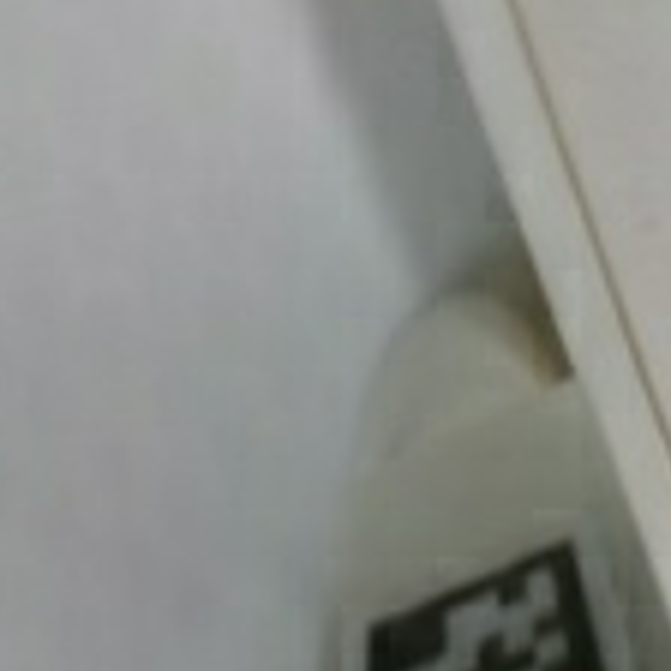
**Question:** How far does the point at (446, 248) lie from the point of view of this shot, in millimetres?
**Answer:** 136 mm

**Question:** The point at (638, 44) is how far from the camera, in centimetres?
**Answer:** 10.6 cm

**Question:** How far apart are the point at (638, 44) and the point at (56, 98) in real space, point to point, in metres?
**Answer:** 0.078 m

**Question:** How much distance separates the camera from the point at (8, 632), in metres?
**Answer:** 0.148 m

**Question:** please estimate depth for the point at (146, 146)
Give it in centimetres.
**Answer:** 13.6 cm

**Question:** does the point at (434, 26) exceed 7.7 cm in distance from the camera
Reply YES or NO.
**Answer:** YES

